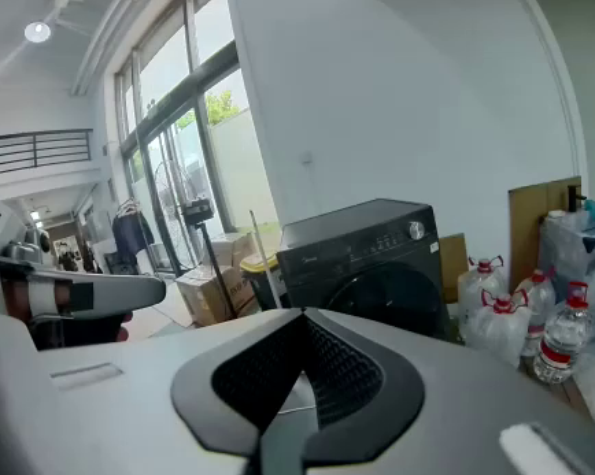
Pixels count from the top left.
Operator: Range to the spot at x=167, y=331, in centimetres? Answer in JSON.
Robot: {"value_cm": 180.6}
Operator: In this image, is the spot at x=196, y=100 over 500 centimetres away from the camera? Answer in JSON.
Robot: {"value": false}
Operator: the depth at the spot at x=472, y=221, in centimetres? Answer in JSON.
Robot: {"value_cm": 108.7}
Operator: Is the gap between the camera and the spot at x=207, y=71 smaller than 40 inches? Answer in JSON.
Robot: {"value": false}
